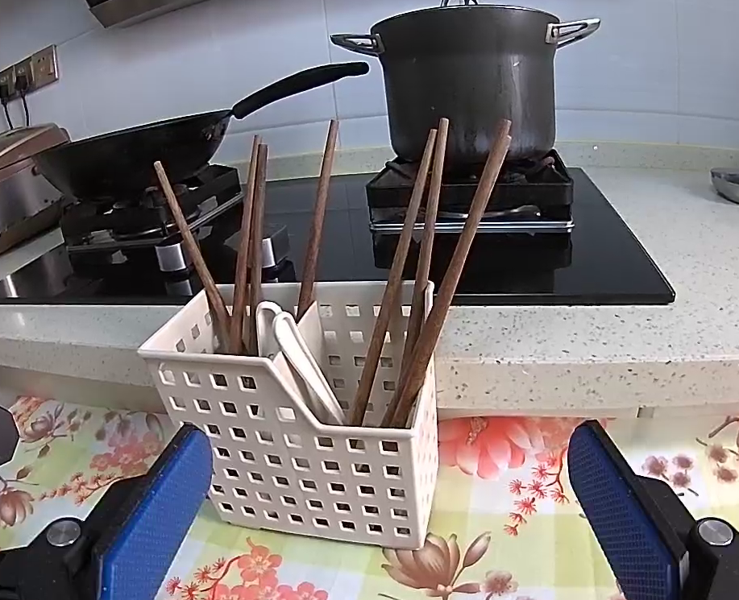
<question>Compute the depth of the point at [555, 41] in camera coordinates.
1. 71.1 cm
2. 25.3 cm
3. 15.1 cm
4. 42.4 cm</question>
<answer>4</answer>
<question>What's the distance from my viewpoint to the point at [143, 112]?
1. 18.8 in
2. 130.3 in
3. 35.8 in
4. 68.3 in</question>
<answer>3</answer>
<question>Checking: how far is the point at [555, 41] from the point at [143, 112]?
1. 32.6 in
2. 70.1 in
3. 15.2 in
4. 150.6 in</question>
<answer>1</answer>
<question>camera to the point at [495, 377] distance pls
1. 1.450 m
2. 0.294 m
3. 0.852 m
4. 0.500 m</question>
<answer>2</answer>
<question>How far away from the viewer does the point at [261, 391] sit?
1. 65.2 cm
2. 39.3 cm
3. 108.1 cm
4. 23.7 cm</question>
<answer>4</answer>
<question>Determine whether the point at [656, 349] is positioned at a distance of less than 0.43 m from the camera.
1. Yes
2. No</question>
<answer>1</answer>
